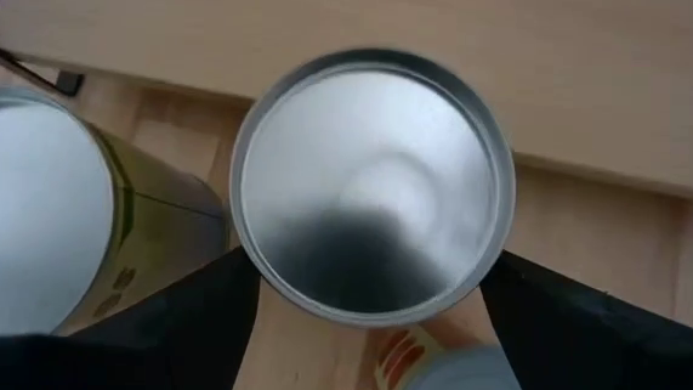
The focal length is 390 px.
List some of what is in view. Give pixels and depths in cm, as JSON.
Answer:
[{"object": "can", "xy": [373, 202], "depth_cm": 8.8}]

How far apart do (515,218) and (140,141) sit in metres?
0.187

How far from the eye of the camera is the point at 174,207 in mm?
126

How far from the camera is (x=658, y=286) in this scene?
18.9 centimetres

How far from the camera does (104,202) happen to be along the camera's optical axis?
0.295 ft

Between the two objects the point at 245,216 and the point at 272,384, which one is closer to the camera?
the point at 245,216

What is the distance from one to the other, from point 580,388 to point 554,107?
121 millimetres

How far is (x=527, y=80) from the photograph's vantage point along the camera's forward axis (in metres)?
0.161

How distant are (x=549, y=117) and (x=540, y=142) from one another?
0.012 metres

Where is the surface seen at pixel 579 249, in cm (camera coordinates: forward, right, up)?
(19.0, 11.3, -2.6)

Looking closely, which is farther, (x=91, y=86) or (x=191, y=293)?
(x=91, y=86)

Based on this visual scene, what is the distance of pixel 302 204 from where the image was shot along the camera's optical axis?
88 mm

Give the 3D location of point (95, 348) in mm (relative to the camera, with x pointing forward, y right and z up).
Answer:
(42, -28, -17)

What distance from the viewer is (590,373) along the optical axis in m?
0.068

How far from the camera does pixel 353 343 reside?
17.6 cm

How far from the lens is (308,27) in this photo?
161mm

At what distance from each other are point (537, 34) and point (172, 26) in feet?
0.492
